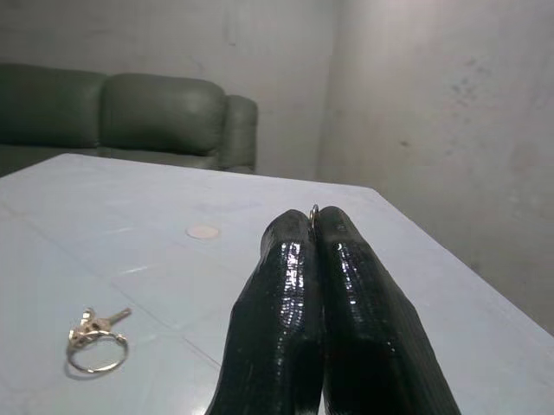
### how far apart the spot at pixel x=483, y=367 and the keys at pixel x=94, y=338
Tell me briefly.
Roughly 32.4 centimeters in a straight line.

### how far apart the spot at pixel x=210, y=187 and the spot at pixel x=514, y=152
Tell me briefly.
Roughly 58.7 centimeters in a straight line.

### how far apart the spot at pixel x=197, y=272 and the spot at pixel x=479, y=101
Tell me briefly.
Roughly 64.3 centimeters in a straight line.

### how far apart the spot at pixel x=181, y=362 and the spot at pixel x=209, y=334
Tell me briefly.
Roughly 3.7 centimeters in a straight line.

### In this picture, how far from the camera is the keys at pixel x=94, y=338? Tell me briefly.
About 28.0 centimeters from the camera.

